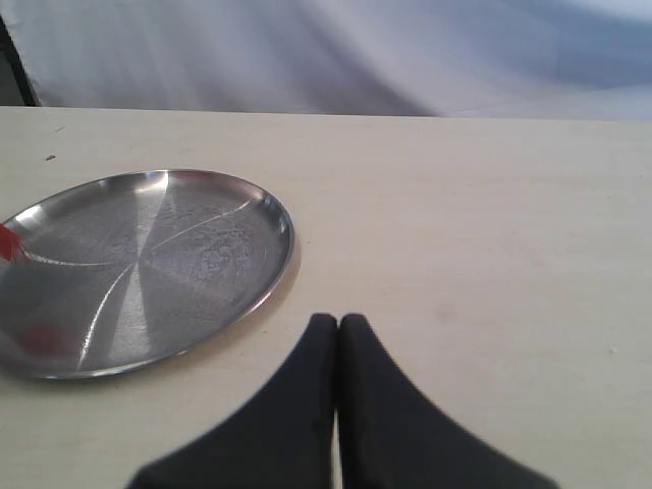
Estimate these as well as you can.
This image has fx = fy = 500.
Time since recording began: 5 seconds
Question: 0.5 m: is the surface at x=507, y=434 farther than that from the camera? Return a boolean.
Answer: False

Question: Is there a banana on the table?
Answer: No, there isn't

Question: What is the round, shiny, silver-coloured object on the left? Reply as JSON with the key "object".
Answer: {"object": "metal tray"}

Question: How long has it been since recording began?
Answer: It has been 5 seconds since recording began.

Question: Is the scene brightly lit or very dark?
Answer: Brightly lit

